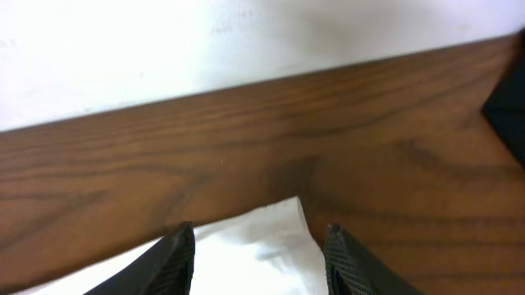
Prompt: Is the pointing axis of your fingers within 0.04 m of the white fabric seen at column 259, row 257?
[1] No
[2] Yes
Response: 1

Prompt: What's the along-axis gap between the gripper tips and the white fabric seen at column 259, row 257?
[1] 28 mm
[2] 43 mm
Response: 2

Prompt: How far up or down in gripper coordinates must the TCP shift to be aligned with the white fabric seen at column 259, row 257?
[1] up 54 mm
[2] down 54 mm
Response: 2

